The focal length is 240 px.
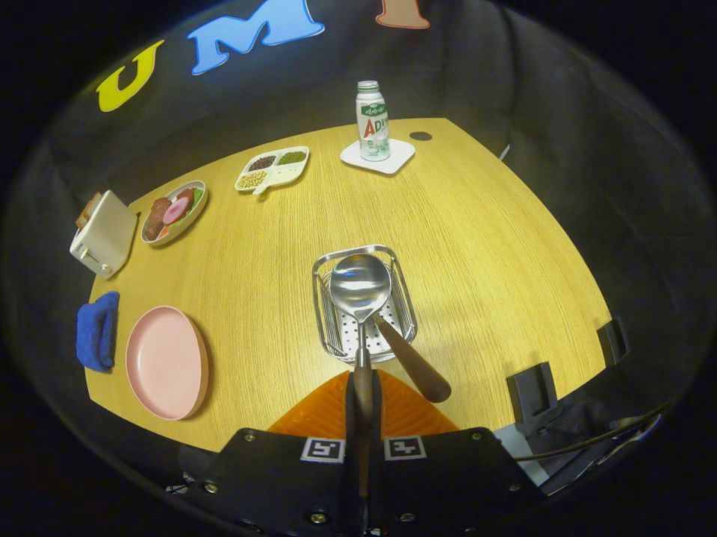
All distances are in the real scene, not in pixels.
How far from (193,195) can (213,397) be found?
46.6 cm

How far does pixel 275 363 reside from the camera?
0.841 ft

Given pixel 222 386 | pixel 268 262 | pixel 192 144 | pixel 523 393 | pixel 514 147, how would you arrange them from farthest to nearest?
pixel 514 147
pixel 192 144
pixel 268 262
pixel 222 386
pixel 523 393

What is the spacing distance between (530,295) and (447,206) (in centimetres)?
19.4

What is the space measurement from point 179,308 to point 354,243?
0.31m

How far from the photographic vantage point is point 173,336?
0.27 metres

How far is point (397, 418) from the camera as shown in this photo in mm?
83

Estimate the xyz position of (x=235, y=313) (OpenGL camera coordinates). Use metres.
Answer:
(-0.172, -0.071, -0.300)

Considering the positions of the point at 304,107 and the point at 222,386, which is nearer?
the point at 222,386

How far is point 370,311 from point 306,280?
17.8 centimetres

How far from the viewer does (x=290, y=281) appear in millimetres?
315

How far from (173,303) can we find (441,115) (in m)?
0.83

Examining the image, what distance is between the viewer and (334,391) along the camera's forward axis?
0.11 meters

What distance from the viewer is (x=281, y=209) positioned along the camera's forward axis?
0.40 m

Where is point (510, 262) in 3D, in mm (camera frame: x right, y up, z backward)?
(202, 10, -275)

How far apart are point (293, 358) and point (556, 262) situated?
1.267 ft

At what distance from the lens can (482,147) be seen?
16.73 inches

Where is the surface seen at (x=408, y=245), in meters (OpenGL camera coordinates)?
(0.067, 0.035, -0.315)

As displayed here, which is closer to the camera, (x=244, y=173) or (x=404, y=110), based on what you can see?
(x=244, y=173)

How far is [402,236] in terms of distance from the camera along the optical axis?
325 mm

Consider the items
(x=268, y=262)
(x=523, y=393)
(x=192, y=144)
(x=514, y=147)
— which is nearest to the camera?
(x=523, y=393)

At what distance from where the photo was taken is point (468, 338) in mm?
237
